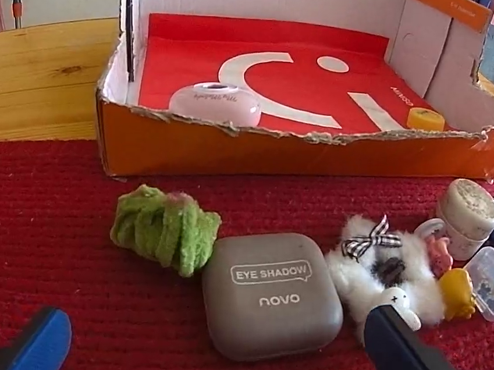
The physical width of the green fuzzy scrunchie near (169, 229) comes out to 0.026 m.
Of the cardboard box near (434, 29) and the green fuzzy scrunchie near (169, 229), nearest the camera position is the green fuzzy scrunchie.
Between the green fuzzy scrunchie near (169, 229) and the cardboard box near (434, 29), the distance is 0.319 m.
